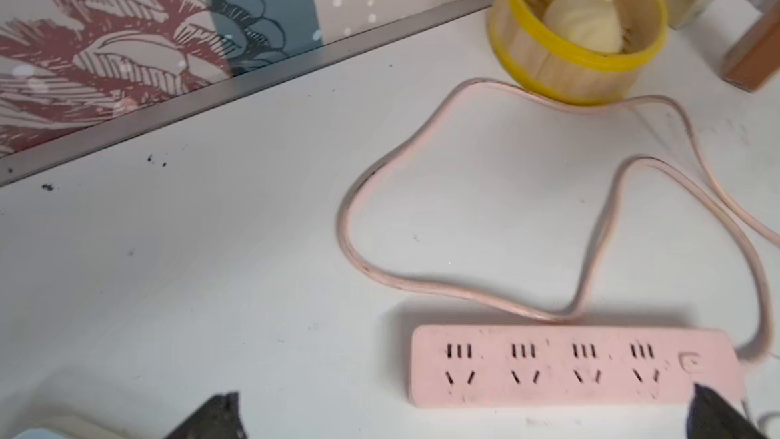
[request] The pink power strip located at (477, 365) sideways from the fingers: how far in centimetres?
[reply] 1.4 cm to the right
[request] what's the forward distance to the pink power strip from the fingertips along the gripper's pointing direction
In centimetres, please.
[reply] Around 13.4 cm
